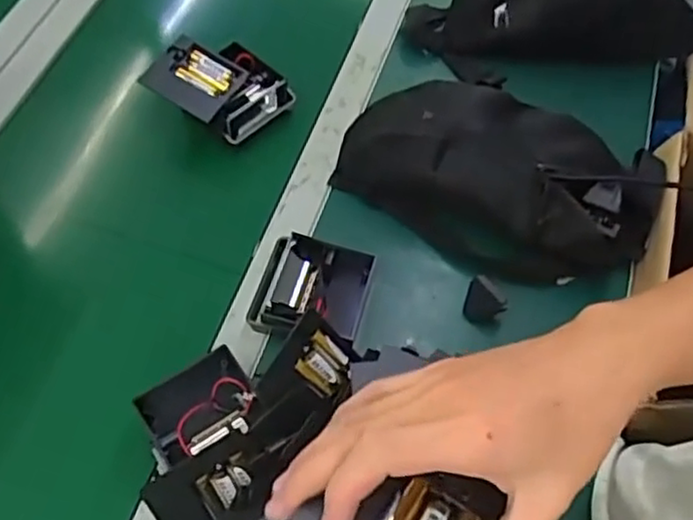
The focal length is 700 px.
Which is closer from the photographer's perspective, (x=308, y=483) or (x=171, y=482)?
(x=308, y=483)

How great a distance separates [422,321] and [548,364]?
0.317 metres

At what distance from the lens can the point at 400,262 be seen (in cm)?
65.4

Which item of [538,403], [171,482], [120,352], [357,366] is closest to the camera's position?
[538,403]

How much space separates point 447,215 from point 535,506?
368 millimetres

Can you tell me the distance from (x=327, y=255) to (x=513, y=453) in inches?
13.81

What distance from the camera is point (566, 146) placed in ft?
2.150

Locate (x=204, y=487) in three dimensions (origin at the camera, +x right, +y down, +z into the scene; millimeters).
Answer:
(-102, 163, 499)

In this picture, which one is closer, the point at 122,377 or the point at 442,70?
the point at 442,70

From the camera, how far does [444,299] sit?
0.639m

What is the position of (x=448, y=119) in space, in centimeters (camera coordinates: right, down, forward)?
(9.2, -12.7, 62.6)

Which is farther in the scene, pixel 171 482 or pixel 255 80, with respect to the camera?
pixel 255 80

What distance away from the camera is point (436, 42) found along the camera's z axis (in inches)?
31.50

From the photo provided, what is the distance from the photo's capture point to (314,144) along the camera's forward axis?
0.724m

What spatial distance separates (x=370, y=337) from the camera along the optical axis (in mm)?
625

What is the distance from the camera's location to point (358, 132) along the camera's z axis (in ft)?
2.216

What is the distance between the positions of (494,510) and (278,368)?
0.806 feet

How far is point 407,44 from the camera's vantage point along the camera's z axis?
78.6cm

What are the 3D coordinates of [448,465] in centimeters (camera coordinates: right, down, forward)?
(4.1, 8.4, 28.4)

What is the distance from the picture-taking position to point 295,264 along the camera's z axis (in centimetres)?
61.1

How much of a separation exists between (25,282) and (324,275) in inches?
15.57

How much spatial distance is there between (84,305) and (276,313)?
0.352 meters

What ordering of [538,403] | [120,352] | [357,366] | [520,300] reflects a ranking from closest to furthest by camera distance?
[538,403]
[357,366]
[520,300]
[120,352]
